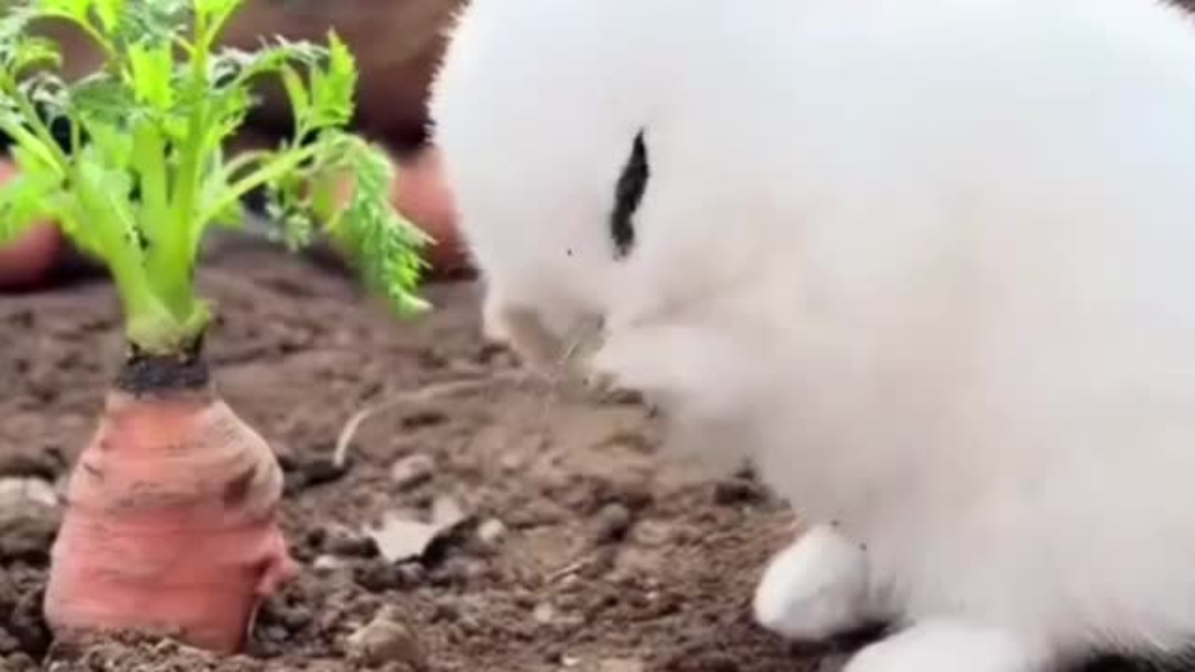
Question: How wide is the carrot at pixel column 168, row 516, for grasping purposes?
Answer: My estimate is 0.041 metres.

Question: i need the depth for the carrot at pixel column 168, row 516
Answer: The depth is 0.639 metres.

